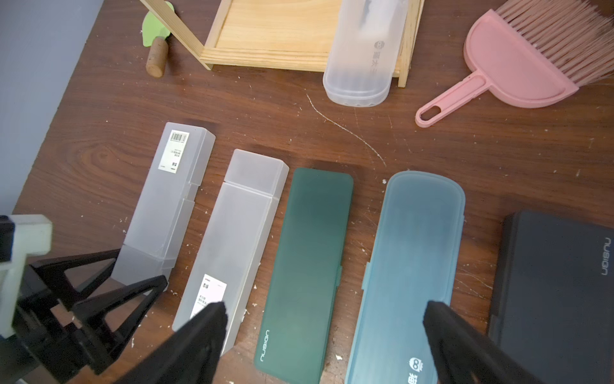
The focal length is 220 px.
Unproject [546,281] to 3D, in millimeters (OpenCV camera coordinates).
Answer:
(191, 68, 177)

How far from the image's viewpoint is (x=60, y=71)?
19.22 inches

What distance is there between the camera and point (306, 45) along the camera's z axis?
300mm

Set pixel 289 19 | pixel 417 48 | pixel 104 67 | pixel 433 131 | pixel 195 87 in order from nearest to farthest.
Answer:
pixel 433 131 < pixel 417 48 < pixel 289 19 < pixel 195 87 < pixel 104 67

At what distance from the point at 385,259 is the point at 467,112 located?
7.10 inches

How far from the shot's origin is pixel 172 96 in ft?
1.24

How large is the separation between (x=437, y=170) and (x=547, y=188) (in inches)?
3.81

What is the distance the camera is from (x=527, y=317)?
17.4 centimetres

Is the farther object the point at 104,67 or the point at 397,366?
the point at 104,67

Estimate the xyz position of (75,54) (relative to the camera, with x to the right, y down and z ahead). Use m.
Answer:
(-0.563, -0.302, 0.507)

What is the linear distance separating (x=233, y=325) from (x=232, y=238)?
9.0 cm

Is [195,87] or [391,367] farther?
[195,87]

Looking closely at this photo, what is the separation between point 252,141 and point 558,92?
13.81 inches

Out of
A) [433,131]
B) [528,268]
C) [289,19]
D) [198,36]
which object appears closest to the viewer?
[528,268]

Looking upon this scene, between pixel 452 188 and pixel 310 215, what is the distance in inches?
5.76

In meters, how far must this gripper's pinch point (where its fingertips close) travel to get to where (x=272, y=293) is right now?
0.15

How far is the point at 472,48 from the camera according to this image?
250mm

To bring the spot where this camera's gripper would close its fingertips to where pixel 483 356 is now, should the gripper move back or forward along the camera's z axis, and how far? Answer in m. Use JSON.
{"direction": "back", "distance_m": 0.032}

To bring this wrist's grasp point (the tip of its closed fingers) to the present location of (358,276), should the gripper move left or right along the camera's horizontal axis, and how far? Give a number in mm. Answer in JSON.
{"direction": "right", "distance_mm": 47}

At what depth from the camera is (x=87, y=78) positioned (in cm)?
46.1

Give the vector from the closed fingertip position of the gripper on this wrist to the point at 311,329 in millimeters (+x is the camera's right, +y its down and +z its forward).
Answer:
(-3, 75, 117)

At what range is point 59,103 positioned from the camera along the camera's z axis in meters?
0.47

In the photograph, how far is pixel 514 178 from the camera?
0.715 feet

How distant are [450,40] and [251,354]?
424 mm

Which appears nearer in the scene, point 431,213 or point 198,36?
point 431,213

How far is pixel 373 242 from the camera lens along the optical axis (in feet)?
0.78

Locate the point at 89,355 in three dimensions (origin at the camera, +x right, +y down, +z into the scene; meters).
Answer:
(-0.213, 0.143, 0.203)
